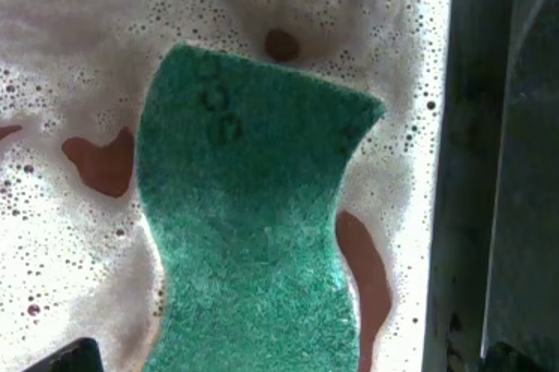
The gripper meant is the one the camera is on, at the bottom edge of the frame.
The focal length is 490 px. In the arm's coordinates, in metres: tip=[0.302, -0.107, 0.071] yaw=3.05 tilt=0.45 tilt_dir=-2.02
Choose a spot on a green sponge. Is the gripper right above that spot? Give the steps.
Green sponge: at (251, 269)
Going straight down, the gripper lands at: (260, 301)
Offset right in the image ≈ -0.003 m
Offset up in the image ≈ 0.010 m
Image right, in the arm's axes = (cos(yaw), sin(yaw)) = (cos(3.05), sin(3.05)) = (-0.996, 0.091)
Image up, in the arm's axes = (-sin(yaw), cos(yaw)) = (-0.091, -0.996)
Move = offset right × image right + offset up × image up = -0.003 × (-0.996, 0.091) + 0.010 × (-0.091, -0.996) = (0.002, -0.010) m
Target = tip + move = (0.302, -0.107) + (0.002, -0.010) = (0.304, -0.117) m
Distance to move = √(0.002² + (-0.010)²) = 0.010 m
Lined up (within 0.02 m)? 0.010 < 0.02, so yes
